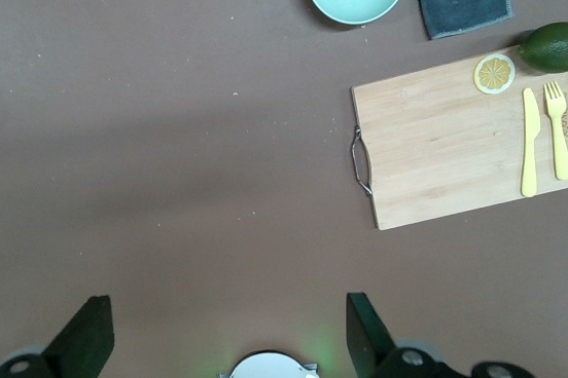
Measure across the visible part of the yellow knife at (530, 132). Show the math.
Physical span ≈ 16.9 cm
Opposite edges: (529, 196), (531, 89)
Span in pixels = √((531 - 529)² + (196 - 89)²) = 107 px
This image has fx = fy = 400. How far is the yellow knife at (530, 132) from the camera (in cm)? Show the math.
Depth = focal length · physical span / span in pixels = 400 · 16.9 / 107 = 63.2 cm
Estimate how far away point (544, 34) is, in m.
0.52
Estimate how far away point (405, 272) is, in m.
0.67
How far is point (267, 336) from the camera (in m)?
0.71
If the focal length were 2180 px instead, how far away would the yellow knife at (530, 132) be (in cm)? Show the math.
Depth = focal length · physical span / span in pixels = 2180 · 16.9 / 107 = 344.3 cm
